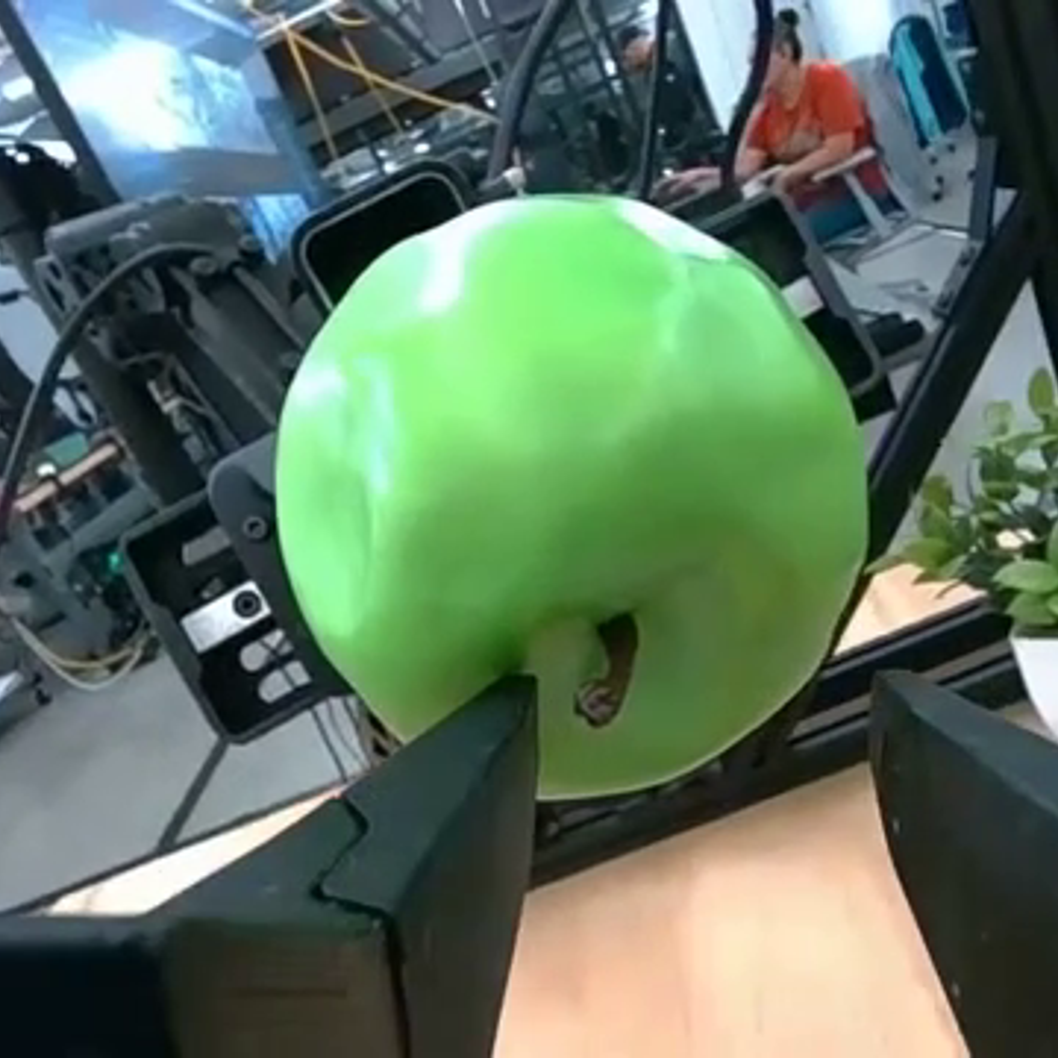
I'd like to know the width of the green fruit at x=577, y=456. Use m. Approx. 0.067 m.
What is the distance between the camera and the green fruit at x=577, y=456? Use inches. Approx. 3.8 in.
